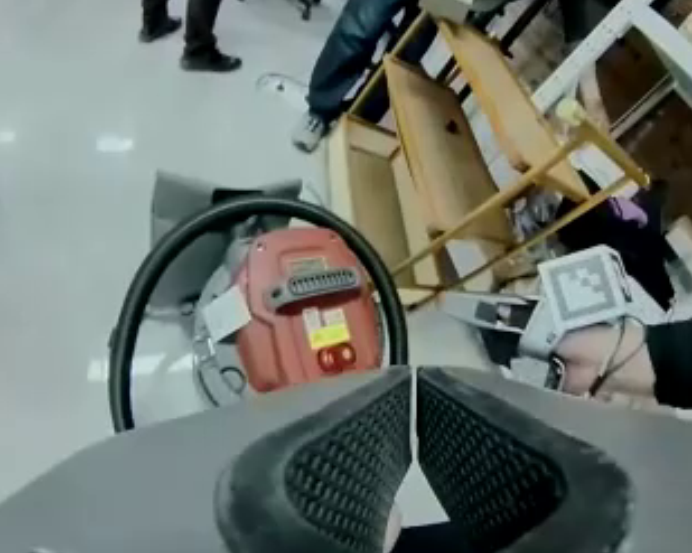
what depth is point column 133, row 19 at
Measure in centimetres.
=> 118.8 centimetres
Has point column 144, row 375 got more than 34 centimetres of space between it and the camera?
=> Yes
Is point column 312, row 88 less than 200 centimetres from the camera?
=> Yes
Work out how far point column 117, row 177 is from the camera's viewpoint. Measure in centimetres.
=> 93.3 centimetres
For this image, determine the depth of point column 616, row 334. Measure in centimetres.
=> 25.2 centimetres
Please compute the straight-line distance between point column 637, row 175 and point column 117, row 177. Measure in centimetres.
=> 134.9 centimetres
